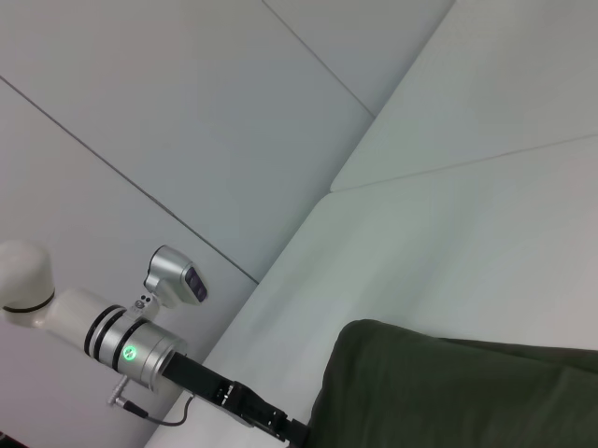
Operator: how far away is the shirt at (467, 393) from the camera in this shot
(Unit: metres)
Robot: 0.418
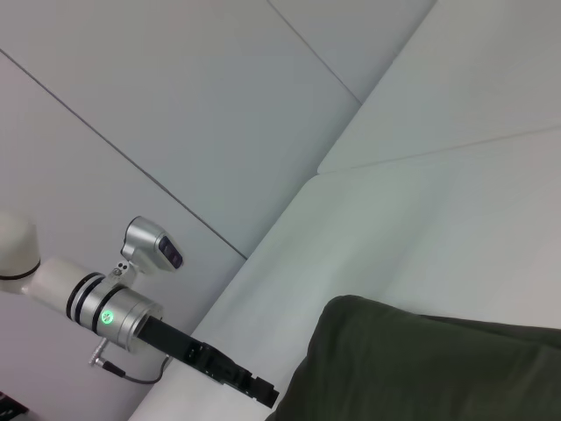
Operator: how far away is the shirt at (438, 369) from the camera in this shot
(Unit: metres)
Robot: 0.403
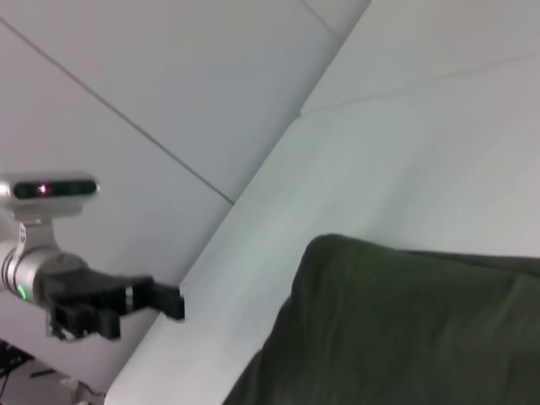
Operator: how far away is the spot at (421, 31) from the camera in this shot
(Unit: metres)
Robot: 0.764
